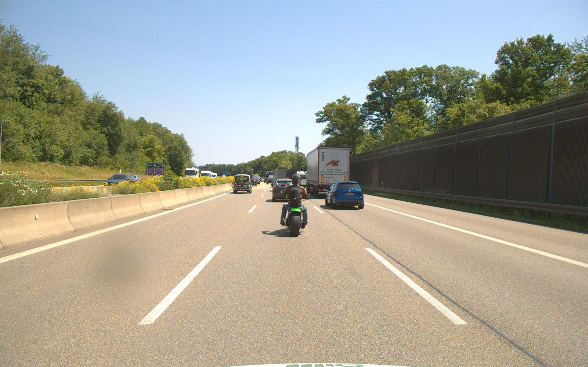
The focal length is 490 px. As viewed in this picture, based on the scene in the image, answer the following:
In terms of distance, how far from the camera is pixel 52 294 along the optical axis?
6.51m

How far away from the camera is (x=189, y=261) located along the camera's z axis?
913cm

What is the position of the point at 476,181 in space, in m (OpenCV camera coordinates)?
(10.76, 0.03, 29.95)

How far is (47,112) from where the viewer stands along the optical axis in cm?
7926

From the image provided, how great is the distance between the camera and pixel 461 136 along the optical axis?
32.8 meters

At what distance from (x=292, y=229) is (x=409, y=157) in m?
33.5

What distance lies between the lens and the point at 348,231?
15012 mm

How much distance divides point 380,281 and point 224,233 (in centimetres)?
709

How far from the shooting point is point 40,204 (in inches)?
515

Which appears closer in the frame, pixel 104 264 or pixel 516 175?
pixel 104 264

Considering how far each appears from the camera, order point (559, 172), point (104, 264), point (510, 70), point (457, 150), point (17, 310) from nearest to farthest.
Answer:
point (17, 310), point (104, 264), point (559, 172), point (457, 150), point (510, 70)

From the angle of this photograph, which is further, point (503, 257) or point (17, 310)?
point (503, 257)

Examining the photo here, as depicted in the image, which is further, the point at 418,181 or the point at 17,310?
the point at 418,181

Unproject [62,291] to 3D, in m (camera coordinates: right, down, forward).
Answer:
(-3.18, 1.43, 6.66)

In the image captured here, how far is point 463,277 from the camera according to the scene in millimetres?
8004

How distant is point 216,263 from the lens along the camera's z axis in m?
9.05

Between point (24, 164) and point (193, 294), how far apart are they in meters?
64.5

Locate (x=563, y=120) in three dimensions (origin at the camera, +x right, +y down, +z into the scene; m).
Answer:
(11.28, -2.46, 21.06)

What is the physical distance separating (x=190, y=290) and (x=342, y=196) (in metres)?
19.4

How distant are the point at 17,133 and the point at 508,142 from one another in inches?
2209

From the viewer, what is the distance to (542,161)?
73.5 ft

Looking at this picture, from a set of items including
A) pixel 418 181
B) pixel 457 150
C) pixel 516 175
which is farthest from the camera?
pixel 418 181

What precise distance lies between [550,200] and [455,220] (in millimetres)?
5793
